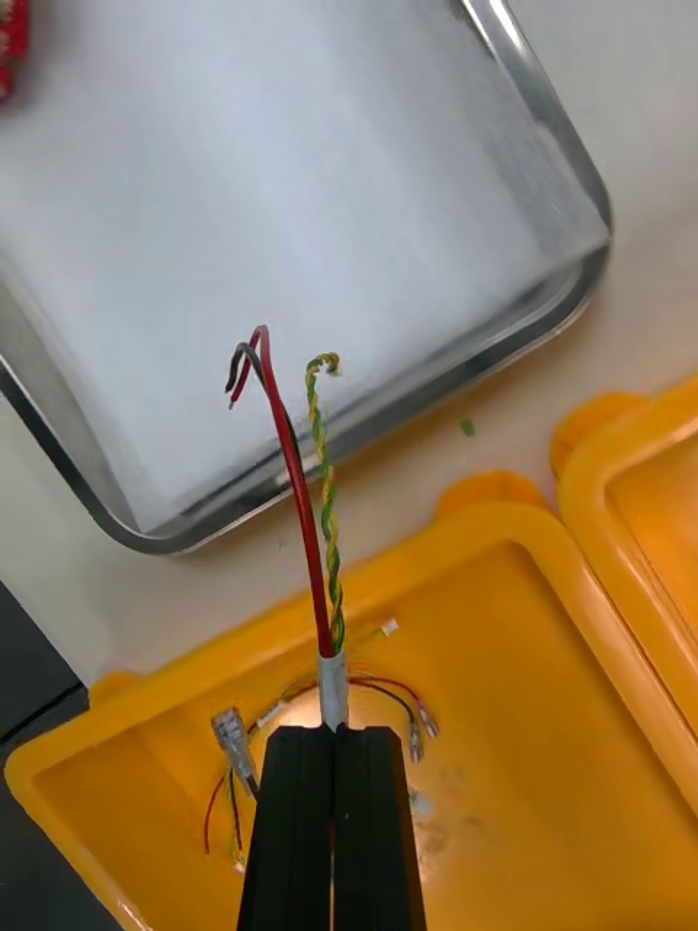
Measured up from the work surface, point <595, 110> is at 0.0 centimeters.
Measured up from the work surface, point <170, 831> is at 2.9 centimeters.
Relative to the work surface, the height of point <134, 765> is 2.1 centimeters.
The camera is 26.2 centimeters above the work surface.
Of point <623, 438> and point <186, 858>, point <623, 438> is higher.
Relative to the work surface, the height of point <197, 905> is 4.4 centimeters.
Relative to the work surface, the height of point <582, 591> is 6.9 centimeters.
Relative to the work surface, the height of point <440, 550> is 6.9 centimeters.
